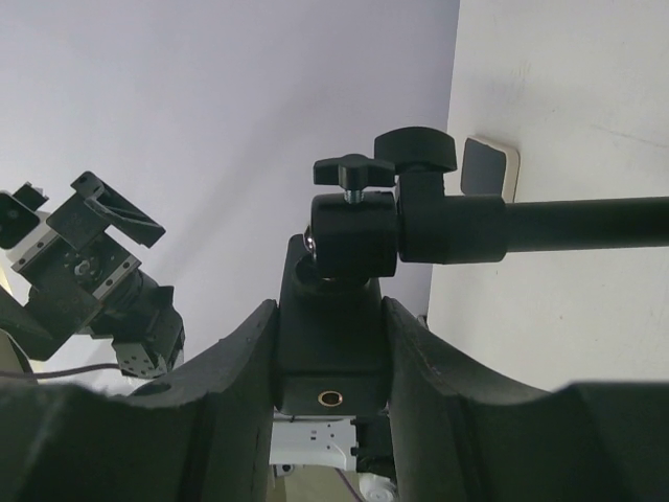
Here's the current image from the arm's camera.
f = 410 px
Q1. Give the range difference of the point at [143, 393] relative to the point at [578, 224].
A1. -5.3 centimeters.

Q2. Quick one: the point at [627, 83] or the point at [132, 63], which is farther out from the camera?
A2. The point at [132, 63].

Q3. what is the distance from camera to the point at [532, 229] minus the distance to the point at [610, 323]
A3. -13.5 centimeters.

